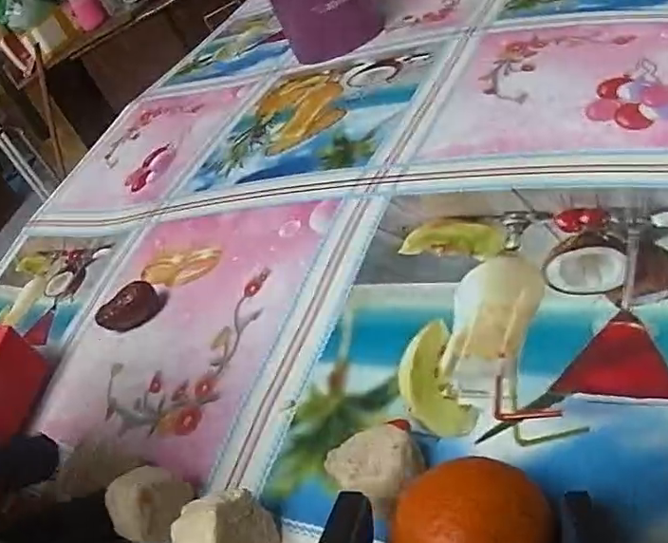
Between the spot at (252, 29) and the spot at (186, 436), the object deeper in the scene is the spot at (252, 29).
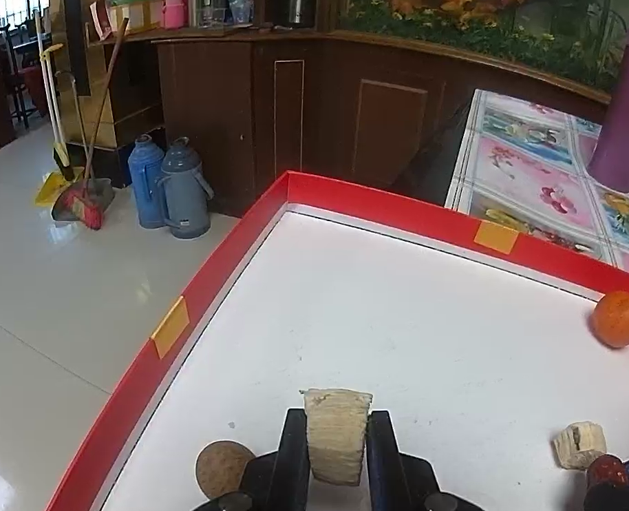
Between the spot at (225, 503) and the spot at (386, 310), the object deeper in the scene is the spot at (386, 310).
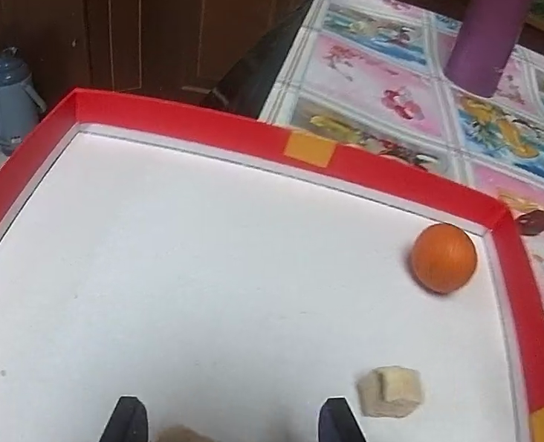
Between the spot at (516, 81) and the spot at (469, 337), the object deeper in the scene is the spot at (516, 81).
